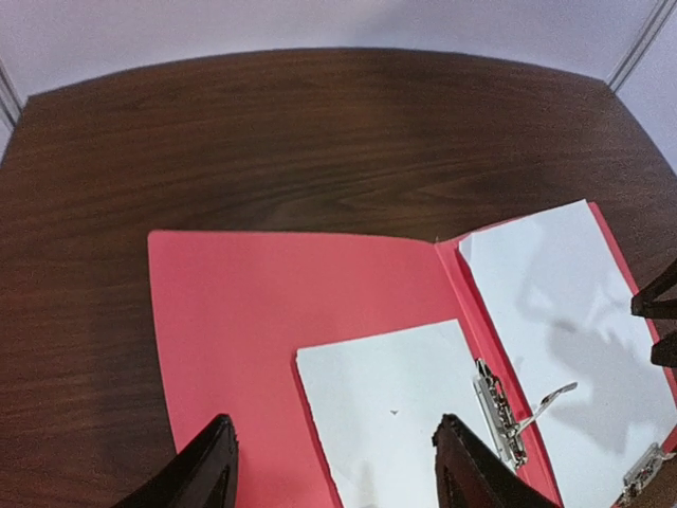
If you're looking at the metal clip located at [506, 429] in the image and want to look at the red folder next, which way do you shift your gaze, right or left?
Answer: left
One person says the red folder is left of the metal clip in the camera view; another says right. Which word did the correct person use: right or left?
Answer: left
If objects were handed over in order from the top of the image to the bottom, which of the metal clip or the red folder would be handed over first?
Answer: the red folder
